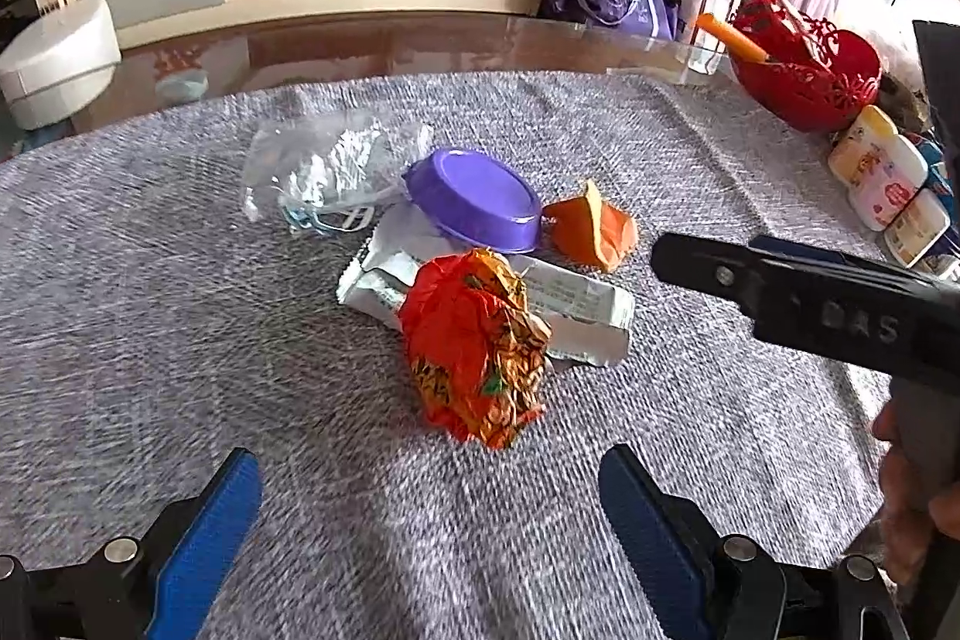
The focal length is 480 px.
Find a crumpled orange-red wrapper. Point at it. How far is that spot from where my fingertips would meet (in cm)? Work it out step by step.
Where the fingertips would meet: at (433, 448), depth ≈ 13.1 cm
Crumpled orange-red wrapper: at (475, 344), depth ≈ 16.2 cm
Ahead = object depth - fingertip depth = 16.2 - 13.1 = 3.1 cm
Right of the fingertips ≈ 1.4 cm
Down from the fingertips ≈ -2.8 cm
Straight-line distance = sqrt(ahead^2 + right^2 + down^2) = sqrt(3.1^2 + 1.4^2 + (-2.8)^2) = 4.4 cm
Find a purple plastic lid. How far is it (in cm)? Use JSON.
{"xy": [475, 200], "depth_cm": 20.7}
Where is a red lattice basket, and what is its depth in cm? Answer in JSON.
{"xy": [804, 66], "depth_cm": 33.4}
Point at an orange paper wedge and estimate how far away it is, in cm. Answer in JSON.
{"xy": [591, 226], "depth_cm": 22.1}
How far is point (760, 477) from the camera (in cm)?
18.8
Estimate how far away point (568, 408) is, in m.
0.198
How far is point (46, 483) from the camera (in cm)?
14.6
